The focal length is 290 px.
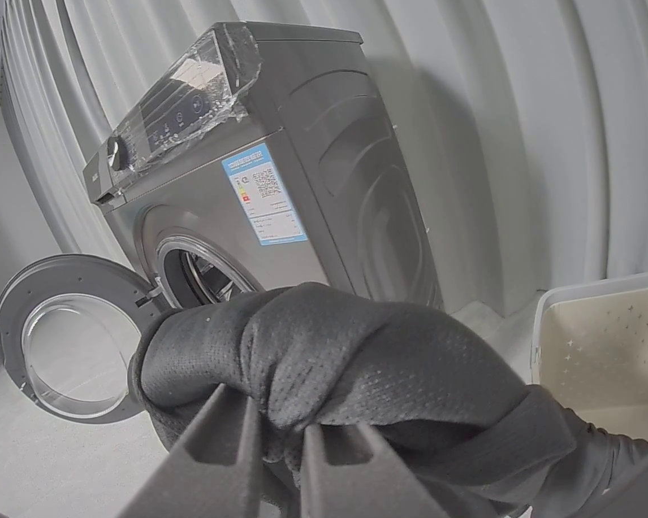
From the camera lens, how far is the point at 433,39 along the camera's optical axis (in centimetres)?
51.1

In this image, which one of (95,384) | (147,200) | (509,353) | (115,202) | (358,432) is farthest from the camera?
(509,353)

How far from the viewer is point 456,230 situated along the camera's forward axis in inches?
31.88

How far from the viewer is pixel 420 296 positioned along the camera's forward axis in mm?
585

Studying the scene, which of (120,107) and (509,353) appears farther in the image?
(120,107)

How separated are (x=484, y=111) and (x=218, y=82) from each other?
1.913 feet

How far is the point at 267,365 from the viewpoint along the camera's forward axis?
0.076m

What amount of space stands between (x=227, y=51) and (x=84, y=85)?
148.8 cm

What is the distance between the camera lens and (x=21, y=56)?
3.215 feet

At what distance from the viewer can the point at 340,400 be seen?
0.236 ft

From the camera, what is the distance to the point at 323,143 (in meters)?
0.331

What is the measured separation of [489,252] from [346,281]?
23.16 inches

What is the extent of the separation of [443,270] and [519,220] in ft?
0.807

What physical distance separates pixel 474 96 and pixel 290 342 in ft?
2.216

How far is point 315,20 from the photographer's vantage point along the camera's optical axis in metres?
0.594

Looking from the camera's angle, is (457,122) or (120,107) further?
(120,107)

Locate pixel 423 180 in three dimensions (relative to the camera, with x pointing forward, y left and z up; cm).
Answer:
(72.4, -25.9, 19.2)

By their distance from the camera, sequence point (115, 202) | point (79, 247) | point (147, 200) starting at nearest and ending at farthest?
point (147, 200)
point (115, 202)
point (79, 247)

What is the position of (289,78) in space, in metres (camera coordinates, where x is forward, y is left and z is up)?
(0.285, 0.033, 0.200)

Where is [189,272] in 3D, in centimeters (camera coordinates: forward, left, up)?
(64.7, 31.0, -4.0)

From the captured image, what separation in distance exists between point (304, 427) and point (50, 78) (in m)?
1.970

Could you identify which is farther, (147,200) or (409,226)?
(409,226)

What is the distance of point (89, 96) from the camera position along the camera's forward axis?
3.341ft
